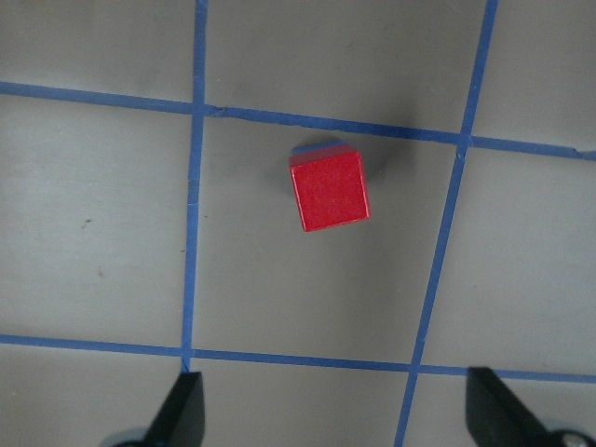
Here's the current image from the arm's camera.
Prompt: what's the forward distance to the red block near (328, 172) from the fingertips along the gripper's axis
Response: 14.7 centimeters

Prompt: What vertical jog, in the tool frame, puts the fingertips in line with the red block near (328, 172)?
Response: up by 7.7 centimeters

